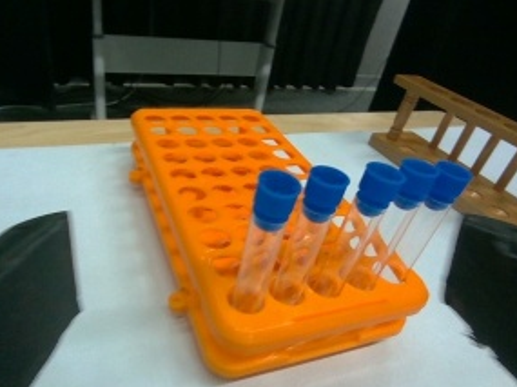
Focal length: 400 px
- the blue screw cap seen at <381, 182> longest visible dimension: 2.2 cm
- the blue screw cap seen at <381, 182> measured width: 1.5 cm
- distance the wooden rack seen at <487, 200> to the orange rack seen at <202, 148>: 28.4 cm
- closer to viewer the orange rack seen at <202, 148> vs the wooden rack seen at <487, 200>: The orange rack
